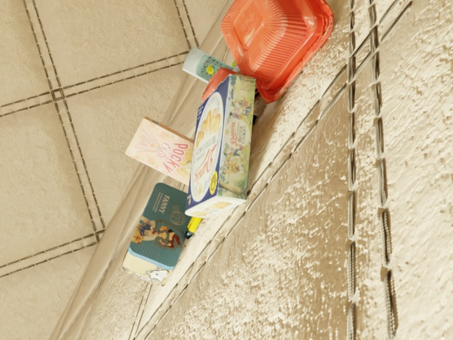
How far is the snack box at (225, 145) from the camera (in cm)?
95.8
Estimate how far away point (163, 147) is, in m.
1.28
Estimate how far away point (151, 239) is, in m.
1.08
